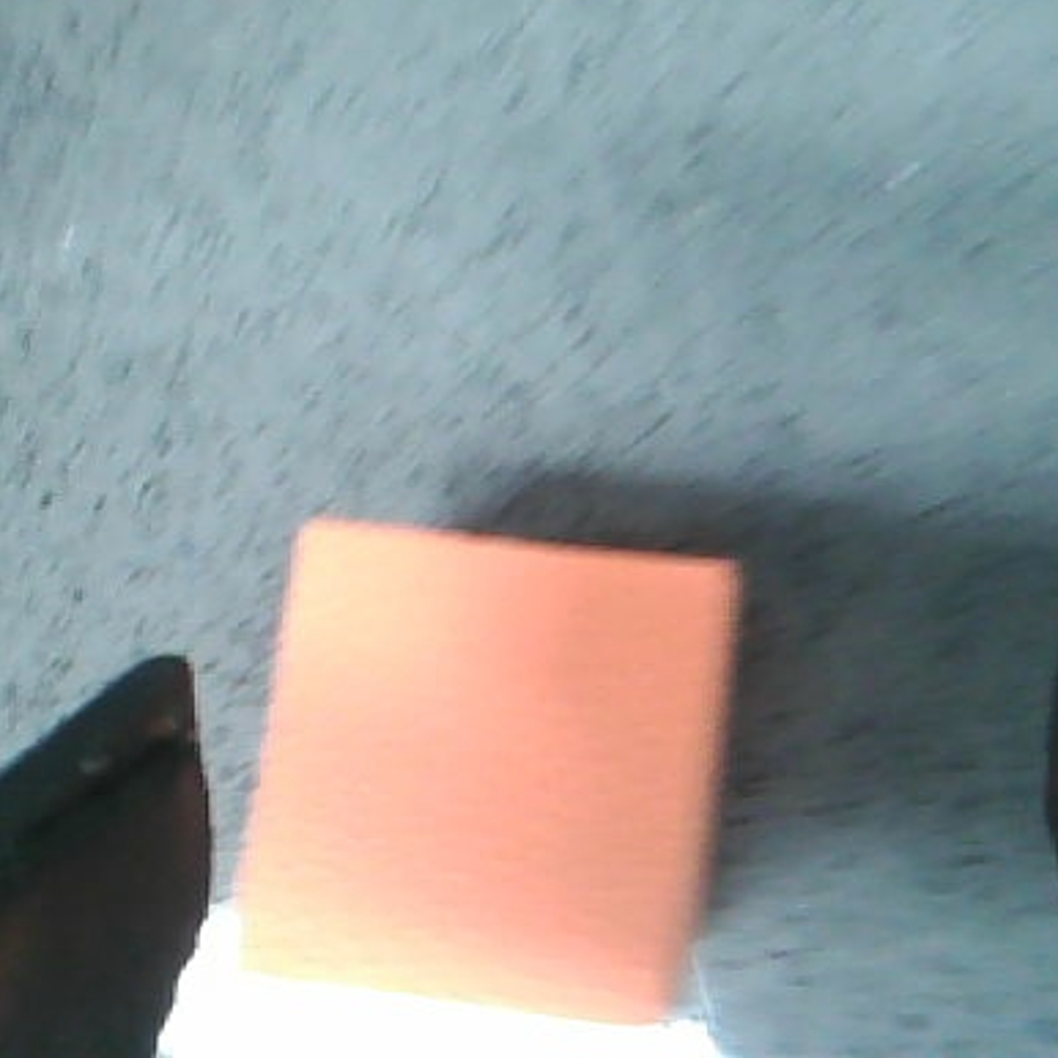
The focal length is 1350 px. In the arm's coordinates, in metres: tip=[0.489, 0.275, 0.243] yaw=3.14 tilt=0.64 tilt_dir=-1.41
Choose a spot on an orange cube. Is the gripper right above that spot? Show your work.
Orange cube: pixel (491, 763)
Going straight down, the gripper lands at: (692, 741)
Gap right in the picture ≈ -0.026 m
Gap up in the picture ≈ -0.002 m
Picture right, in the arm's axes = (cos(yaw), sin(yaw)) = (cos(3.14), sin(3.14)) = (-1.000, 0.002)
Picture up, in the arm's axes = (-sin(yaw), cos(yaw)) = (-0.002, -1.000)
Move = gap right × picture right + gap up × picture up = -0.026 × (-1.000, 0.002) + (-0.002) × (-0.002, -1.000) = (0.026, 0.002) m
New position = tip + move = (0.489, 0.275) + (0.026, 0.002) = (0.515, 0.277) m
Length of the move = √(0.026² + 0.002²) = 0.026 m
Lined up (within 0.02 m)? 0.026 ≥ 0.02, so no
